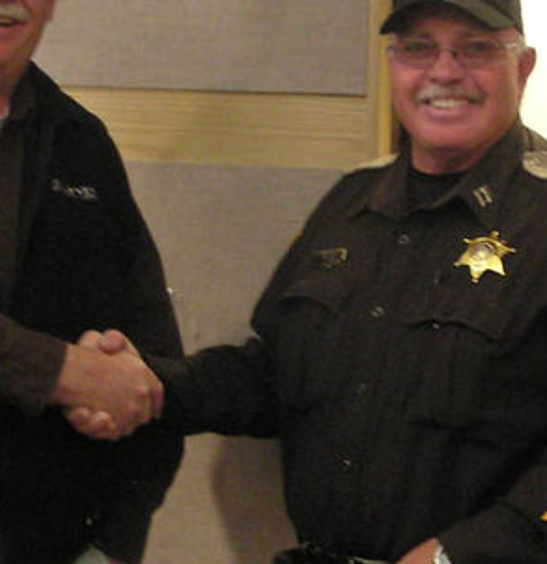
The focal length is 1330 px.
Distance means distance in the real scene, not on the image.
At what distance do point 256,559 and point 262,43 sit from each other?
0.80 meters

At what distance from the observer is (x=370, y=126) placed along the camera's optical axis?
6.60ft

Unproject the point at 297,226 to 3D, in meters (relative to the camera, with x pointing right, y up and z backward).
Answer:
(0.04, 0.08, -2.05)

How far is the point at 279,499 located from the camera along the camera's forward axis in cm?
208

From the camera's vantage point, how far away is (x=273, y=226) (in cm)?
205

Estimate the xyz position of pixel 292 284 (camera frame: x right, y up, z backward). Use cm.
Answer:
(3, 0, -182)

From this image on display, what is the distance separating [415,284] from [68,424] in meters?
0.50

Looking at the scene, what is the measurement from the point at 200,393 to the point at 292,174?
395 millimetres

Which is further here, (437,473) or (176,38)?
(176,38)

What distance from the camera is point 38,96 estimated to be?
6.01ft

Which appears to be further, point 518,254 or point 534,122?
point 534,122

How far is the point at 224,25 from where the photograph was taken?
2.04m

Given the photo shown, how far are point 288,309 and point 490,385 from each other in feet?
1.07

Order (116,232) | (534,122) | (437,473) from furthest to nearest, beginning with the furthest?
(534,122) → (116,232) → (437,473)

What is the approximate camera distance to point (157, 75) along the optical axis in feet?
6.84

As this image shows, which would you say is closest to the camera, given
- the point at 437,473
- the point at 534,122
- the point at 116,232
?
the point at 437,473

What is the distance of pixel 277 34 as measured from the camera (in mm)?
2015

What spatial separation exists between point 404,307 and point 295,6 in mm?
568

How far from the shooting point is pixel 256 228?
2.06m

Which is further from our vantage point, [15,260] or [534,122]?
[534,122]

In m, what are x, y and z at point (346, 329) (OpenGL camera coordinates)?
(0.09, -0.06, -1.70)

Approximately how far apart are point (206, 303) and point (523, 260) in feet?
2.05

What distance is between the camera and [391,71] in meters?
1.76
